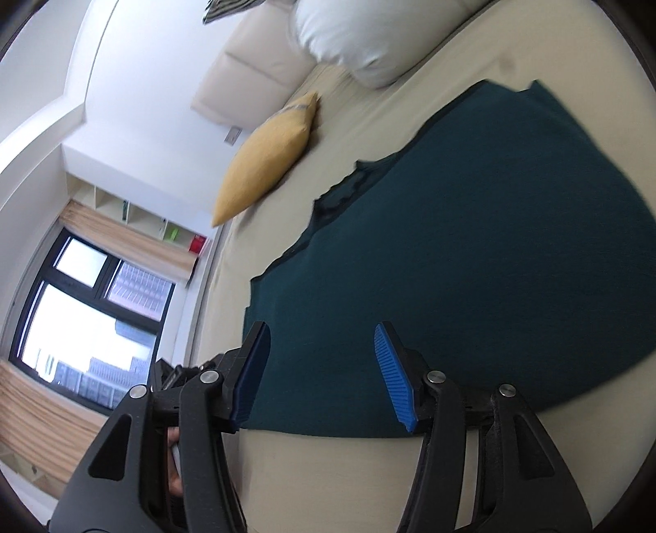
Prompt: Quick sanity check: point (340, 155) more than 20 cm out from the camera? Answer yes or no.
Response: yes

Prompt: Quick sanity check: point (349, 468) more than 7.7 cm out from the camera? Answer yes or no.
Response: yes

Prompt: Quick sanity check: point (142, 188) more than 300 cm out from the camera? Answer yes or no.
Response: no

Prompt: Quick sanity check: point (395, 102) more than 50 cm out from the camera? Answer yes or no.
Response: no

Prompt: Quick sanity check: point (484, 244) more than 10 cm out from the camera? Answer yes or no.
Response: yes

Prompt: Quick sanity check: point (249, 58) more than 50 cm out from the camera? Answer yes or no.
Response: yes

